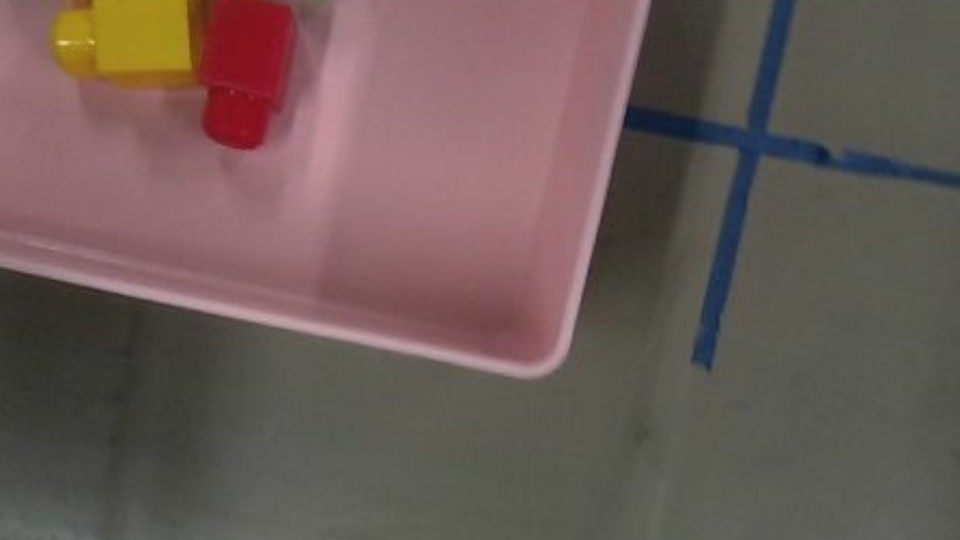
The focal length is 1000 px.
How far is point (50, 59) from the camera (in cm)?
42.9
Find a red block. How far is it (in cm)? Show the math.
Location: (252, 31)
Edges: (203, 65), (287, 75)
Size in pixels = √((287 − 203)² + (75 − 65)²) = 85 px
Real size ≈ 3.3 cm
Depth = focal length × real size ÷ size in pixels = 1000 × 3.3 ÷ 85 = 38.8 cm
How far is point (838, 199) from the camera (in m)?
0.454
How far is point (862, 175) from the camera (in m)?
0.453
